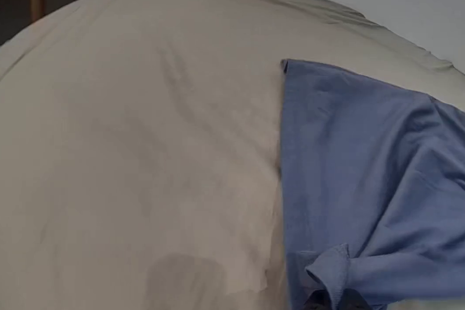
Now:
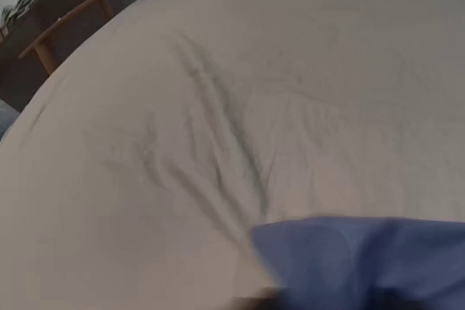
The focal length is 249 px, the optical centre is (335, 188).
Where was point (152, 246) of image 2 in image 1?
[114, 176]
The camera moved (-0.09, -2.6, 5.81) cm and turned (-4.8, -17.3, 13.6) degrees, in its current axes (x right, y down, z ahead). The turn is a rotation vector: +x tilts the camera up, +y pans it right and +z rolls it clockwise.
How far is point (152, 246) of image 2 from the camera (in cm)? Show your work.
Match in image 1: (114, 176)
Lens distortion: too large to triangulate
Estimated depth ≈ 13.4 cm
